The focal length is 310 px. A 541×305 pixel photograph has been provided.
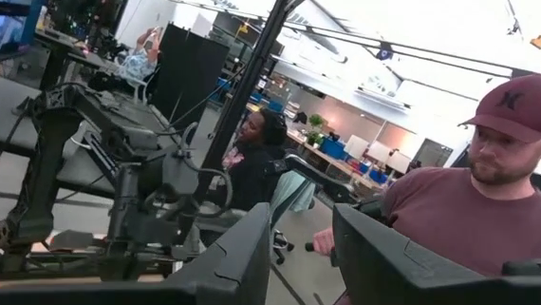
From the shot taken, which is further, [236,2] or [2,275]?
[236,2]

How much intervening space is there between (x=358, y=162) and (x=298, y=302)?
1.999 metres

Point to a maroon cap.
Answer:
(523, 104)

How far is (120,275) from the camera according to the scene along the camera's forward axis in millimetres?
431

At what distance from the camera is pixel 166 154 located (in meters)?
0.468

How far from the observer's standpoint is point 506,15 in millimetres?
3146

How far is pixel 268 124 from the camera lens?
1.808 m

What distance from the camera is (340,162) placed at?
3941 mm

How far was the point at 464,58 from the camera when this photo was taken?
258.4 centimetres

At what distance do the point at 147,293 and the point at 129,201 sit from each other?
46.2 centimetres

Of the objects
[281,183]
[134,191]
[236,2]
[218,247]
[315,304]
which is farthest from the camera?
[236,2]

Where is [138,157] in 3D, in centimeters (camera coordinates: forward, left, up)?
(46.5, 20.1, -0.7)

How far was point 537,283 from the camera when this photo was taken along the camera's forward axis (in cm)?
3.4

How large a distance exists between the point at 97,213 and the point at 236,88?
65.2 centimetres

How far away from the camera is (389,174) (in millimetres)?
3893

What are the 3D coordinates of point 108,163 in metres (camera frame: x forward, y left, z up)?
(1.170, 0.621, -0.044)

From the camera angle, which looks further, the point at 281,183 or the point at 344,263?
the point at 281,183

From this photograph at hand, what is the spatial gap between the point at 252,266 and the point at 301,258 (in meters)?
3.551
